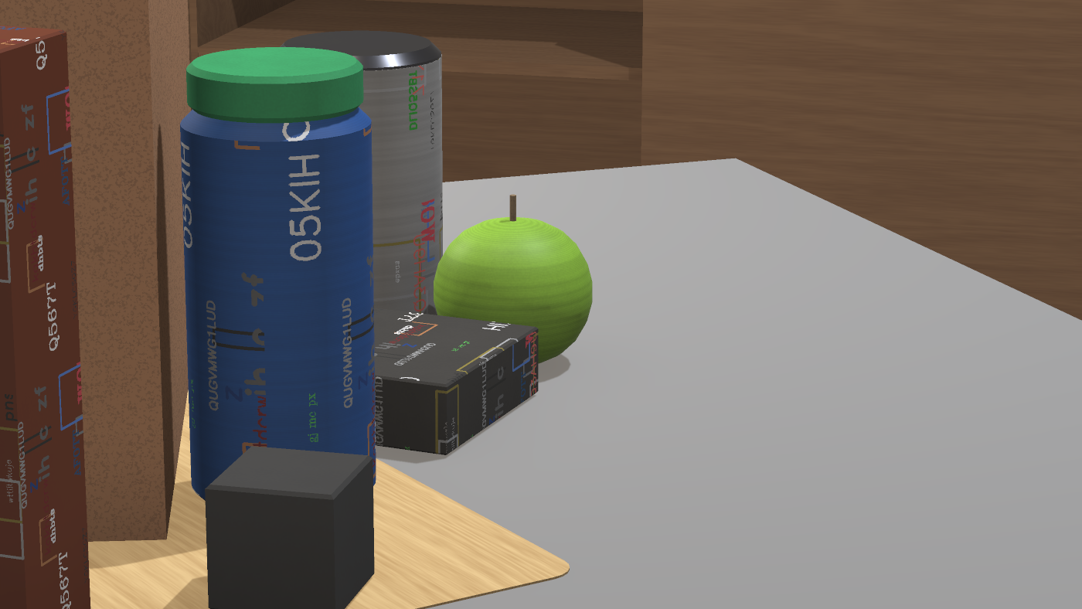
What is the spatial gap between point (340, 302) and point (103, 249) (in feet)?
0.259

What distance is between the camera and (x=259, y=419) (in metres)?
0.909

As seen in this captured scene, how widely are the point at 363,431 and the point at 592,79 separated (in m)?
1.618

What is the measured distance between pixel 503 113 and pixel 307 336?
166.0 centimetres

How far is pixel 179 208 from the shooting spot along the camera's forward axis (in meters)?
1.030

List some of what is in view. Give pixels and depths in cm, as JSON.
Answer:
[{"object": "block", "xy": [290, 530], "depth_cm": 83.5}]

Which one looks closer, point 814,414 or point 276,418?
point 276,418

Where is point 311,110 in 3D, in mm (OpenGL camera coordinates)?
(-73, 62, -888)

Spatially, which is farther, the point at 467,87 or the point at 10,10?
the point at 467,87

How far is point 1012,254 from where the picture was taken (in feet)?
7.168

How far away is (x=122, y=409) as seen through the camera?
896mm

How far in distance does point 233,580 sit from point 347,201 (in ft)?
0.437

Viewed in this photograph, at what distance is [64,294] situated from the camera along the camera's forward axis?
0.805 meters

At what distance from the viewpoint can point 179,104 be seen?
41.10 inches

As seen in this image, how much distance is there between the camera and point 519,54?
2291 mm

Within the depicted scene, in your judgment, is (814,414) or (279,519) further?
(814,414)

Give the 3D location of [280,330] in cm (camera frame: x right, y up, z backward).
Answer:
(-8.4, -0.8, -90.1)

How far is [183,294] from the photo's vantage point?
1.047 meters
